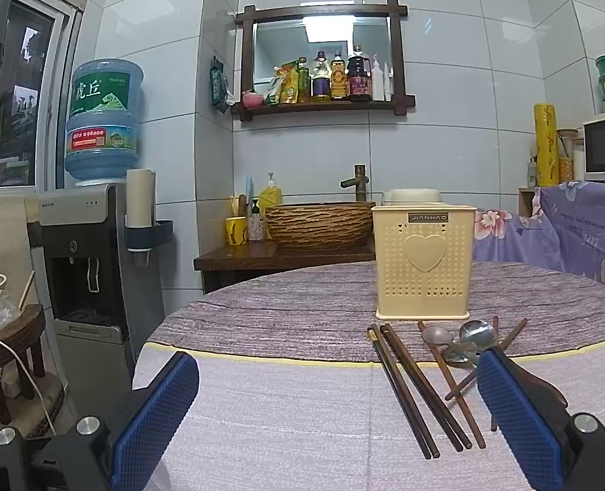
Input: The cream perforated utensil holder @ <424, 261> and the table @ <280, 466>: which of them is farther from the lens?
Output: cream perforated utensil holder
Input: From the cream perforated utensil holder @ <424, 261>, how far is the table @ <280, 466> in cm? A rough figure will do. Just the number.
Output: 32
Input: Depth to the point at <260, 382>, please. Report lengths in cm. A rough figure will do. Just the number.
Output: 32
